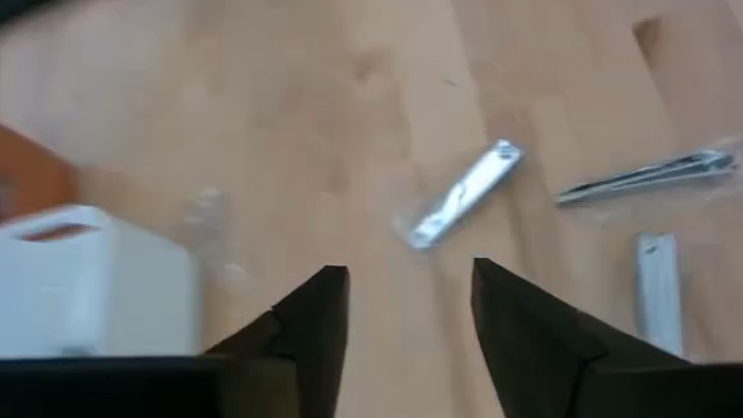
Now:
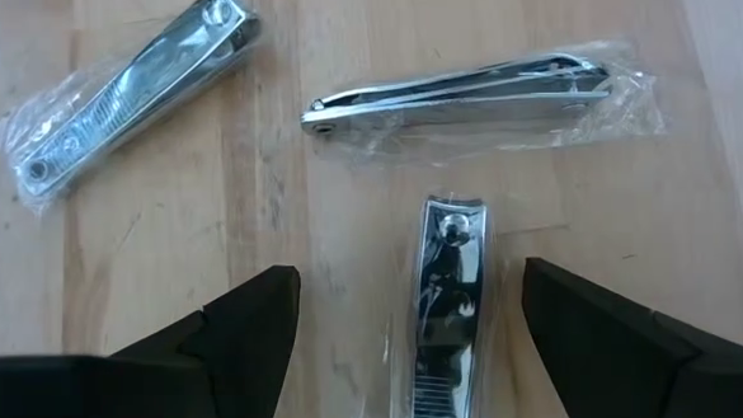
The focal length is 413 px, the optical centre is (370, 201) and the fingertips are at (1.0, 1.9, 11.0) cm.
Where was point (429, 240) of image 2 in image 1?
[642, 256]
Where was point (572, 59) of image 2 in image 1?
[709, 153]
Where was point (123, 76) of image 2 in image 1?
[455, 188]
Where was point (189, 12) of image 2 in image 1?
[486, 154]
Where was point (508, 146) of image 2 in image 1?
[678, 203]
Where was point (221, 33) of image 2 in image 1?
[504, 162]
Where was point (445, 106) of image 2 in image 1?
[637, 186]
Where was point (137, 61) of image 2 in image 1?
[460, 181]
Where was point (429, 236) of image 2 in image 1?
[640, 254]
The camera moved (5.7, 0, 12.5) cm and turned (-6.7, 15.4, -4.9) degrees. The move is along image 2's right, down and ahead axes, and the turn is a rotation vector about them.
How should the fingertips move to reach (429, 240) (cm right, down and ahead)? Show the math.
Same point in image 1: (642, 256)
Lens distortion: small
Corrected for the turn = (642, 256) rotated by (6.7, -15.4, 4.9) degrees = (499, 219)
Parallax in x = 499 - 429 = 70 px
Pixels from centre = 499 - 370 = 129 px
Depth = (focal length * move right - pixels from centre * move ahead) / parallax = (413 * 5.7 - 129 * 12.5) / 70 = (2354.1 - 1612.5) / 70 = 741.6 / 70 = 10.6 cm
Right of the camera = (x - centre x) * depth / focal length = (429 - 370) * 10.6 / 413 = 1.5 cm
Down from the camera = (y - centre y) * depth / focal length = (240 - 201) * 10.6 / 413 = 1.0 cm
From the fingertips = (right, down, depth) - fingertips = (1.5, 1.0, 10.6) - (1.0, 1.9, 11.0) = (0.5, -0.9, -0.4) cm
Between the fingers? yes
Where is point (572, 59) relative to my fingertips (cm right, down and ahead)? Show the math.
Same point in image 1: (709, 153)
Lens distortion: small
Corrected for the turn = (709, 153) rotated by (6.7, -15.4, 4.9) degrees = (561, 135)
Parallax in y = 135 - 59 = 76 px
Pixels from centre = 135 - 201 = -66 px
Depth = (focal length * move down - pixels from centre * move ahead) / parallax = (413 * 0 - (-66) * 12.5) / 76 = (0 - (-825)) / 76 = 825 / 76 = 10.9 cm
Right of the camera = (x - centre x) * depth / focal length = (572 - 370) * 10.9 / 413 = 5.3 cm
Down from the camera = (y - centre y) * depth / focal length = (59 - 201) * 10.9 / 413 = -3.7 cm
From the fingertips = (right, down, depth) - fingertips = (5.3, -3.7, 10.9) - (1.0, 1.9, 11.0) = (4.3, -5.6, -0.1) cm
Between the fingers? no
